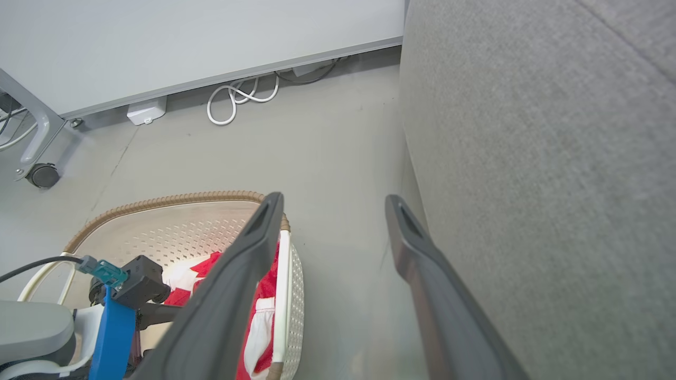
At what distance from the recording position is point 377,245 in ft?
1.332

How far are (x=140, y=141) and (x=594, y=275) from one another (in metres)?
0.840

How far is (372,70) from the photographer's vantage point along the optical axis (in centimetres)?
66.0

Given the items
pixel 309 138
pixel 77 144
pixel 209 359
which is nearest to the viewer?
pixel 209 359

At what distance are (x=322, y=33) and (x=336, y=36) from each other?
0.099 ft

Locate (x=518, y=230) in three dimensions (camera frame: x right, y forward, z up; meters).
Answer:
(0.086, 0.119, -0.020)

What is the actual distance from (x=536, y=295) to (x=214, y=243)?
0.399m

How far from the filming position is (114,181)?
0.588m

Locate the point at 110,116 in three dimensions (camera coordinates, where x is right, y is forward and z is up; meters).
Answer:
(-0.679, 0.748, 0.219)

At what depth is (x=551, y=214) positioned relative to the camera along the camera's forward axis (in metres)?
0.101

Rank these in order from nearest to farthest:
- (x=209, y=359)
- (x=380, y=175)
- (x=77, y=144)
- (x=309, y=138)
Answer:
(x=209, y=359) → (x=380, y=175) → (x=309, y=138) → (x=77, y=144)

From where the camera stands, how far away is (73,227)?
53.1cm

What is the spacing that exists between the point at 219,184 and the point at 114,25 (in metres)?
0.392

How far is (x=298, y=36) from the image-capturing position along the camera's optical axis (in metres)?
0.557

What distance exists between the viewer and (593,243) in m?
0.085

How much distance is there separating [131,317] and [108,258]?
19.6cm

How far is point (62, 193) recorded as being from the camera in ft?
1.960

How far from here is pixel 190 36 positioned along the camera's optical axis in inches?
21.05

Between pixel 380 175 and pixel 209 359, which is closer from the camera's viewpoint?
pixel 209 359

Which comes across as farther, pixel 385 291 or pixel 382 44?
pixel 382 44

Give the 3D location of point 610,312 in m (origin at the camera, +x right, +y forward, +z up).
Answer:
(0.089, 0.078, -0.040)

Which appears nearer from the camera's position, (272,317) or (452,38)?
(452,38)
